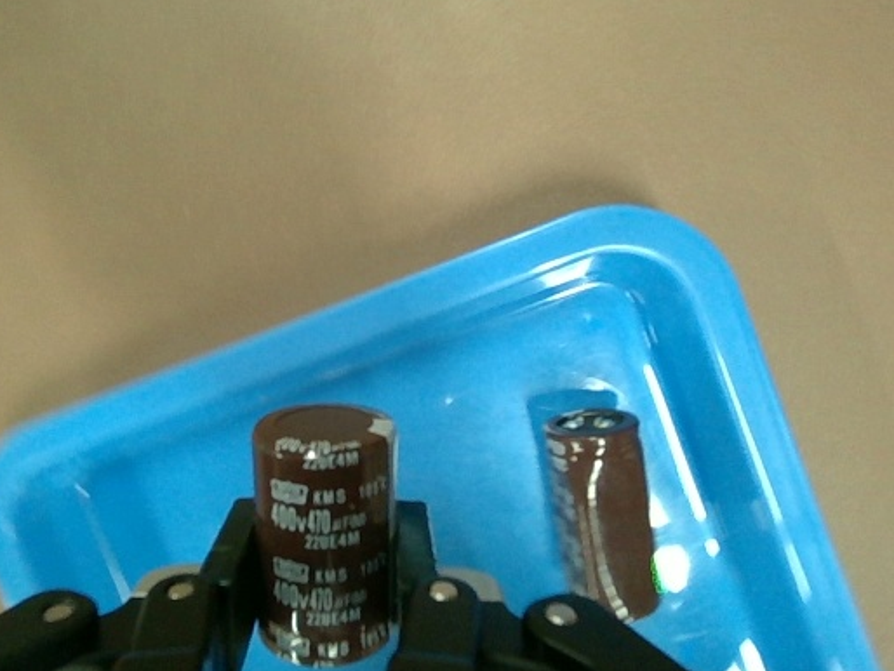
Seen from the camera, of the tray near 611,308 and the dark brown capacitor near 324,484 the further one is the tray.
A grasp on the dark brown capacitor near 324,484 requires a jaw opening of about 2.7 centimeters.
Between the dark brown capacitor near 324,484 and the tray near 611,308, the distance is 13.7 centimeters.
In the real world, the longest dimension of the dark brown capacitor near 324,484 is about 5.1 centimeters.
